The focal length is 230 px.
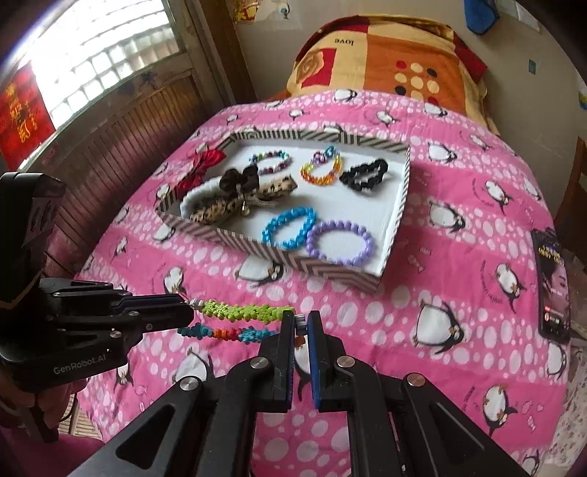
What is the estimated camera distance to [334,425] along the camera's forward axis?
0.476ft

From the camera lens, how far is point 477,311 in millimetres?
166

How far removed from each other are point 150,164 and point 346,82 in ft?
1.977

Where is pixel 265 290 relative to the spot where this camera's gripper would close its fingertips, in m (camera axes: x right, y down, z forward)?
(-0.031, -0.006, 0.096)

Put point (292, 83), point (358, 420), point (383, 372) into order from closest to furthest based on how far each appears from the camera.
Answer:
point (358, 420), point (383, 372), point (292, 83)

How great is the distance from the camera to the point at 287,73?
0.622 metres

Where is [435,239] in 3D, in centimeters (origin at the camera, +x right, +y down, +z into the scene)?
(15.8, -2.3, 21.9)

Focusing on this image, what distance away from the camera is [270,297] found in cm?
22.1

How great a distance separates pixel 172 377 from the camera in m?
0.188

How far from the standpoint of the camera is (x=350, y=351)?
17.8 centimetres

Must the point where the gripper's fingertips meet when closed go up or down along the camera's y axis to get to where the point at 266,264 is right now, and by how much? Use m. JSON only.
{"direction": "up", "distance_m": 0.032}

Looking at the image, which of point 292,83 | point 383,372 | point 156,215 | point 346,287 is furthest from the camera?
point 292,83

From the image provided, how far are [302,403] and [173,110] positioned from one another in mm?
811

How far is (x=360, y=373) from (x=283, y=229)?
213 mm

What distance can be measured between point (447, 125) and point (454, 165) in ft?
0.406

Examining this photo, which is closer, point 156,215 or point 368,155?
point 368,155

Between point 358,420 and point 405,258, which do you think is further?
point 405,258

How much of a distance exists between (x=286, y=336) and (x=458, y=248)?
0.223m

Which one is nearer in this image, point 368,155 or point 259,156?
point 368,155

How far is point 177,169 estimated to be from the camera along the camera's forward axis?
42.4 centimetres

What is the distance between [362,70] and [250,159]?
370 mm

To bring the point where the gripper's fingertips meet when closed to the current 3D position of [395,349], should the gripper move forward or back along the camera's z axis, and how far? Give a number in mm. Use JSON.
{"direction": "forward", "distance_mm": 41}

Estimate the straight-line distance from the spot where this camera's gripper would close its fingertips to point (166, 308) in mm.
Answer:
93

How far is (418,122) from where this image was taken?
32.0cm

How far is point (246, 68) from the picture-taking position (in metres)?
0.641

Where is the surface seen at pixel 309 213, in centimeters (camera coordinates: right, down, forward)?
(1.6, -5.5, 26.3)

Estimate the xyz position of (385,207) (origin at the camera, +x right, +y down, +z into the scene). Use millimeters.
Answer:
(110, -65, 255)
